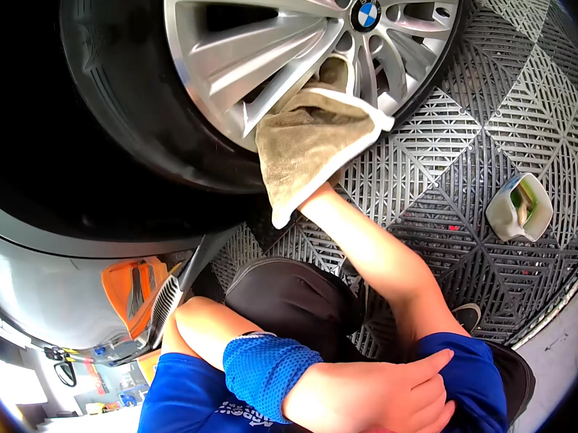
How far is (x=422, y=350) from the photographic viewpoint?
16.7 centimetres

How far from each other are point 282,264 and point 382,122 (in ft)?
0.730

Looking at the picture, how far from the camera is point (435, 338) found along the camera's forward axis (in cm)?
17.2

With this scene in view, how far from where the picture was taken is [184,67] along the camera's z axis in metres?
0.138

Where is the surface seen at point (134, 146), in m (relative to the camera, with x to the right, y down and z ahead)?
(-0.146, -0.064, 0.166)

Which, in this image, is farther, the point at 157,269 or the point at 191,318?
the point at 157,269

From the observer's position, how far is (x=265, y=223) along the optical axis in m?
0.823

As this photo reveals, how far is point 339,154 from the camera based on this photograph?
0.809 feet

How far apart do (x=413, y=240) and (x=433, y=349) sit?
0.404 meters

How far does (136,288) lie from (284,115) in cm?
112.1

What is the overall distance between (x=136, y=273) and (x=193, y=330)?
1.022 m

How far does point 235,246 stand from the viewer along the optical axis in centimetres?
93.4

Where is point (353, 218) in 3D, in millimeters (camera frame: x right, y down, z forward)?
(87, 4, 294)

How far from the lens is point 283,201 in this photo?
0.289m

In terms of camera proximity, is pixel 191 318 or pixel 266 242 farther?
pixel 266 242

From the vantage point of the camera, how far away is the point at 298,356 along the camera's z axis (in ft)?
0.462

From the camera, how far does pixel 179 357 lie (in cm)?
20.2

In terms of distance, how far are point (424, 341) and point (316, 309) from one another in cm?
13.3

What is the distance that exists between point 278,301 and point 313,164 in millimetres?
163

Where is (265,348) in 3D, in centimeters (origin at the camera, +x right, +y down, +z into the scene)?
(-1.8, 10.7, 15.6)
